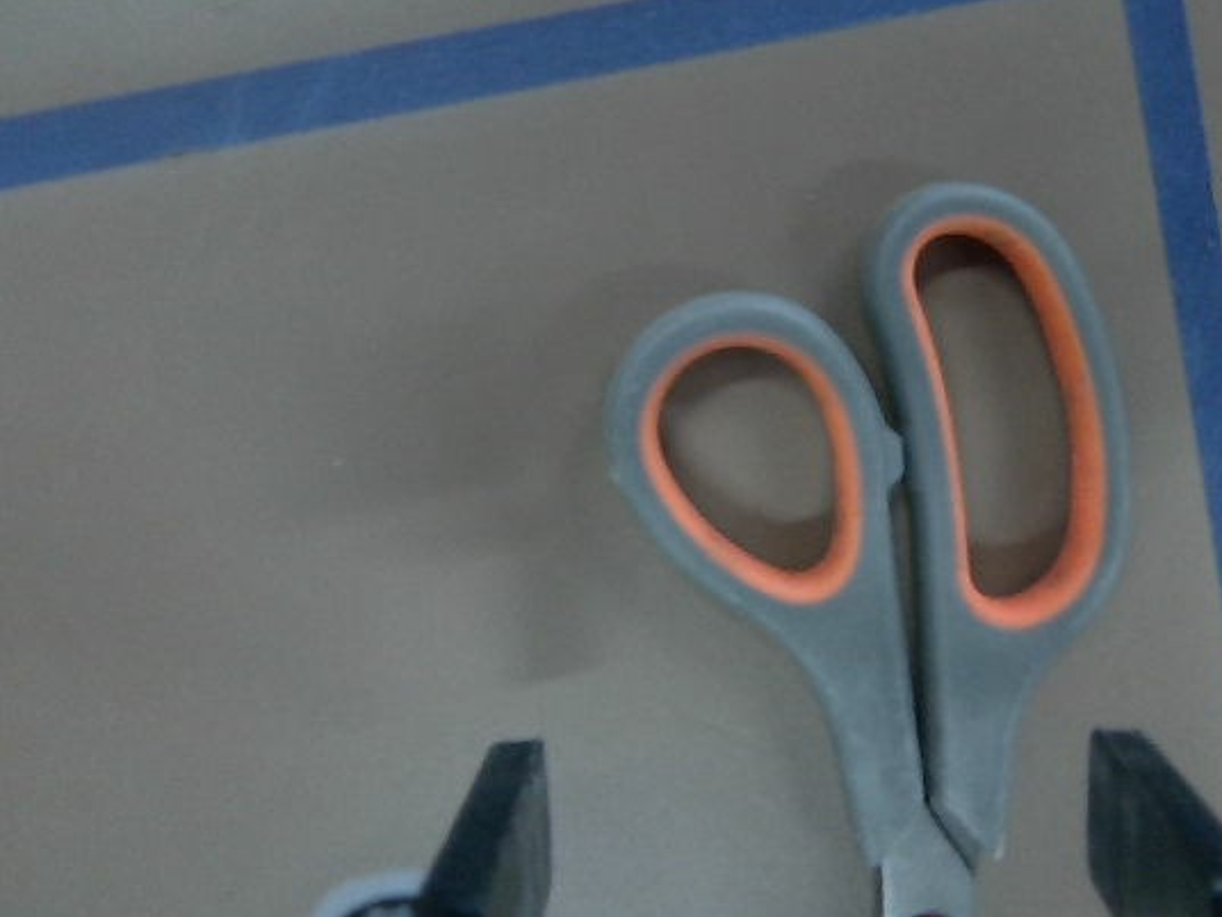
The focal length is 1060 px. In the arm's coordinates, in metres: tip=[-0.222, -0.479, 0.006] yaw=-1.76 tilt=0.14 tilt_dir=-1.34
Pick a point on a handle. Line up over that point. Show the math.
Handle: at (833, 610)
Where the gripper would land: (799, 747)
Error right in the image ~ 0.003 m
Error up in the image ~ 0.025 m
Image right, in the arm's axes = (cos(yaw), sin(yaw)) = (cos(-1.76), sin(-1.76)) = (-0.188, -0.982)
Image up, in the arm's axes = (-sin(yaw), cos(yaw)) = (0.982, -0.188)
Move = error right * image right + error up * image up = 0.003 * (-0.188, -0.982) + 0.025 * (0.982, -0.188) = (0.024, -0.008) m
Target = tip + move = (-0.222, -0.479) + (0.024, -0.008) = (-0.198, -0.487) m
Distance to move = sqrt(0.024**2 + (-0.008)**2) = 0.025 m
Already lined up (within 0.02 m)? 0.025 >= 0.02, so no
